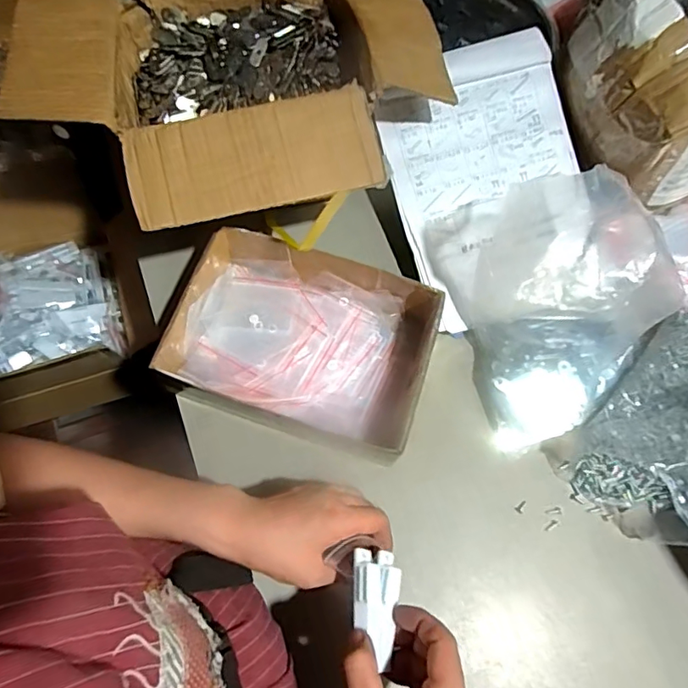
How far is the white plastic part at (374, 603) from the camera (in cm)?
40.1
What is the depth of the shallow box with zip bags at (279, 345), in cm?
54.8
